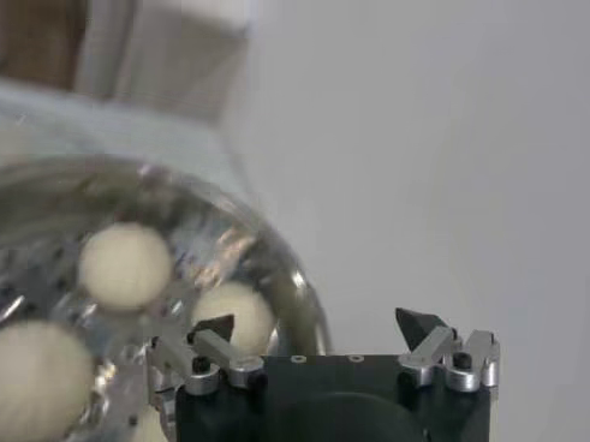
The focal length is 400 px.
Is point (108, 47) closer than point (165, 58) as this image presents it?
No

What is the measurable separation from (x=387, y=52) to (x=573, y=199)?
11.78 inches

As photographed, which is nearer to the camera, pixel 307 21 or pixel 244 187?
pixel 307 21

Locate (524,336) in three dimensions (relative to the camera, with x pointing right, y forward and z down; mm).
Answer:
(234, 396, 118)

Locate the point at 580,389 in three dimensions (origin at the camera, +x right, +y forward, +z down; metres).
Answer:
(0.263, 0.354, 0.155)

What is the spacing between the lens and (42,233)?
34.9cm

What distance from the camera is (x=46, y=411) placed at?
0.793 feet

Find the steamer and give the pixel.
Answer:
(69,276)

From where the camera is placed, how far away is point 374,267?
1.808 feet

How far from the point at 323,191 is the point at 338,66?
0.627 ft

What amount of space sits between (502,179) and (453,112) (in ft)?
0.327

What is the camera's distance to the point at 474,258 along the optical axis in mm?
439

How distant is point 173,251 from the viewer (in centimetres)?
41.1

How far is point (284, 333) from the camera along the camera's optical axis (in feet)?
1.186

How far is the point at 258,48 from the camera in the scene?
77.6 centimetres

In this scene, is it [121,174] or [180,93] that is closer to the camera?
[121,174]

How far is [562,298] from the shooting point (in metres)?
0.370

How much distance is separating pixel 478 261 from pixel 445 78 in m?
0.217
